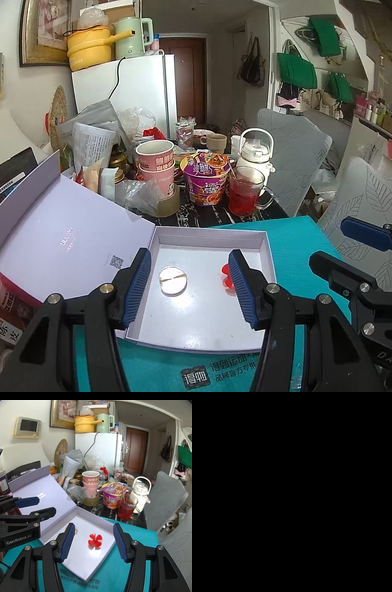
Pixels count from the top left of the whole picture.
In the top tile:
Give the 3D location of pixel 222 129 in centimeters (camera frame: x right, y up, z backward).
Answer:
(49.7, 123.2, -327.8)

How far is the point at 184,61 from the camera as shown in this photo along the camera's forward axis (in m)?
2.95

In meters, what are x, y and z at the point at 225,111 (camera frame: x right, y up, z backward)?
(0.520, 1.477, -3.000)

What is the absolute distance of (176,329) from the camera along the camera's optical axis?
0.24 meters

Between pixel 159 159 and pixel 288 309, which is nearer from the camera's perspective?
pixel 288 309

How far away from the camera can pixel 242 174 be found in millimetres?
454

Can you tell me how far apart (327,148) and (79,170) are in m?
0.80

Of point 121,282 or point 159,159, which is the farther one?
point 159,159

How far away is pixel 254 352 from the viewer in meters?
0.21

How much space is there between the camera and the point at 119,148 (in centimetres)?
49.8

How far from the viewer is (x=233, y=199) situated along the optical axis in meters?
0.45

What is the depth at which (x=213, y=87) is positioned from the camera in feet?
10.25

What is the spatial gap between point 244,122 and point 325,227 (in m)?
2.17

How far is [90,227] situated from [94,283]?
9.6cm

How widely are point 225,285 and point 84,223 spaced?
0.889 ft

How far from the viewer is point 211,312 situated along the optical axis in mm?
268

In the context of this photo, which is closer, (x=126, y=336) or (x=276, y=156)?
(x=126, y=336)
